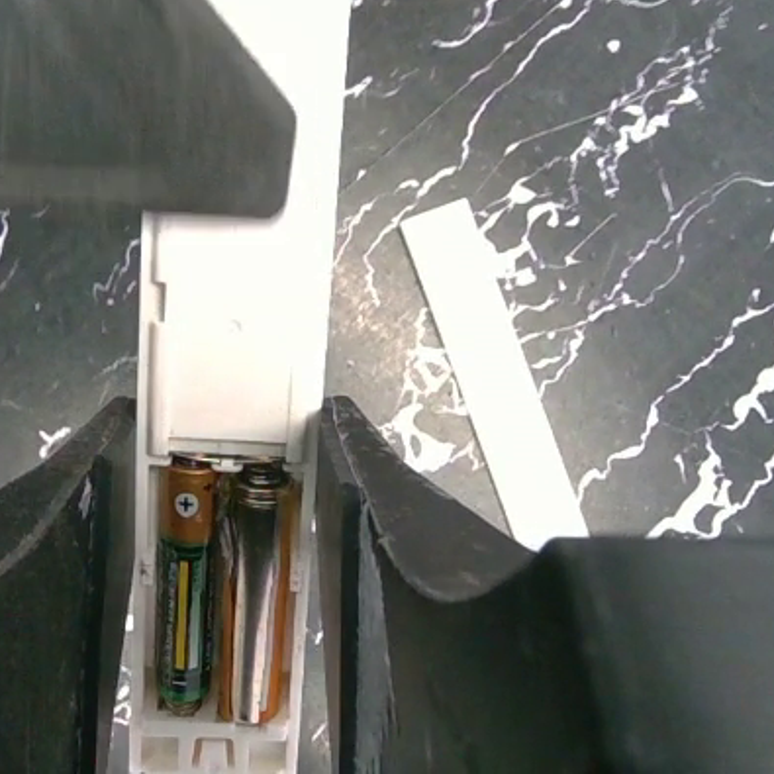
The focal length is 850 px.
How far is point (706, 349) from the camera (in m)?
0.348
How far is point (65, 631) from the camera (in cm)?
8.8
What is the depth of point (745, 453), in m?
0.347
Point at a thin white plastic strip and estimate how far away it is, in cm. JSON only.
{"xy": [451, 255], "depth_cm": 34.5}
